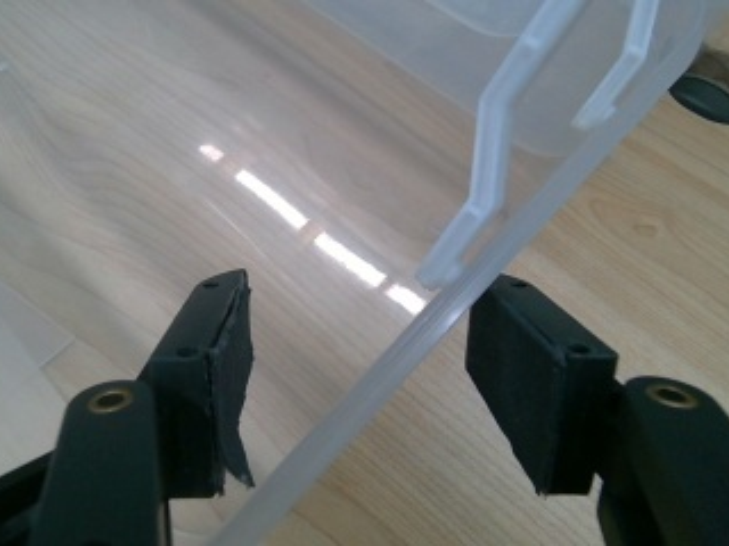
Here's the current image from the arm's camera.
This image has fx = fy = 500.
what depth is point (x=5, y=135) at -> about 20.8 centimetres
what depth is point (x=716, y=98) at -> about 24.8 centimetres
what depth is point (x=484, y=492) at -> about 16.3 centimetres
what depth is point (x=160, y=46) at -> about 23.8 centimetres
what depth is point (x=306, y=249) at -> about 19.5 centimetres
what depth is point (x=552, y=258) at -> about 20.3 centimetres
